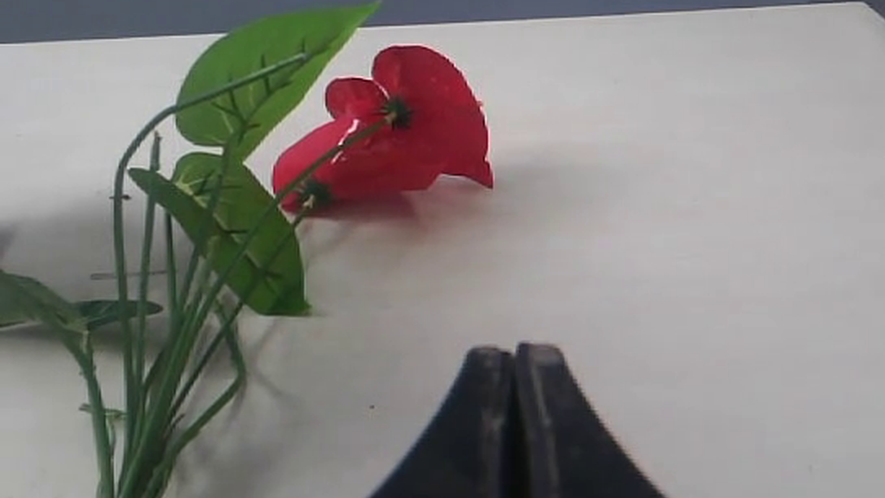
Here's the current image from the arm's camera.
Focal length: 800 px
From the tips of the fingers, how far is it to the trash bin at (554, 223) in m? The camera can't see the trash bin from here.
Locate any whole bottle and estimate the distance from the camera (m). I'd need a view that shows the whole bottle, and this one doesn't.
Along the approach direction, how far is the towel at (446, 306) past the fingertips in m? I don't see the towel anywhere in the frame.
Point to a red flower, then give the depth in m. (399, 132), 0.415 meters
